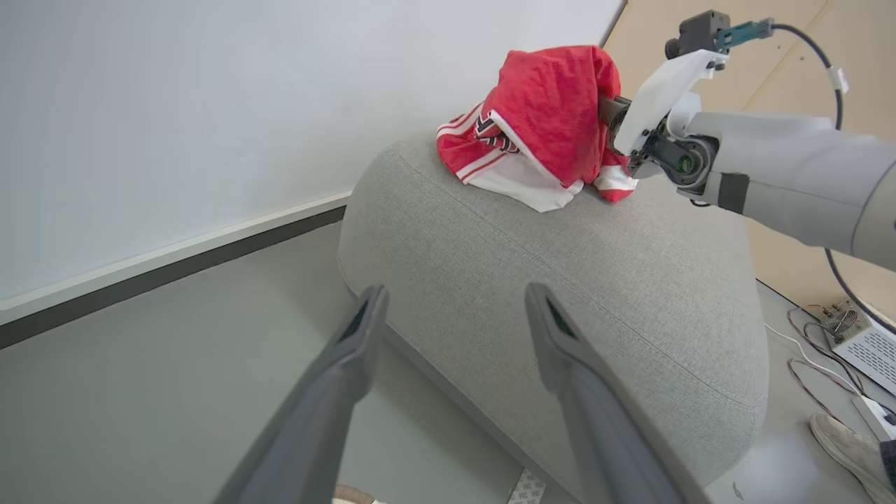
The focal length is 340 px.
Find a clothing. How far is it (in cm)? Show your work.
Pixel: (553, 106)
Edge pixels: (520, 50), (543, 212)
Apparent size = √((543 − 520)² + (212 − 50)²) = 164 px
True size ≈ 17.8 cm
Depth = focal length × true size / apparent size = 340 × 17.8 / 164 = 36.9 cm
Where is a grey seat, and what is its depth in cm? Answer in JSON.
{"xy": [559, 231], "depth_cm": 38.3}
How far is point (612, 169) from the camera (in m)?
0.417
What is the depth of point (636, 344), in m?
0.337
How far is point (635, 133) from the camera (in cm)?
31.3
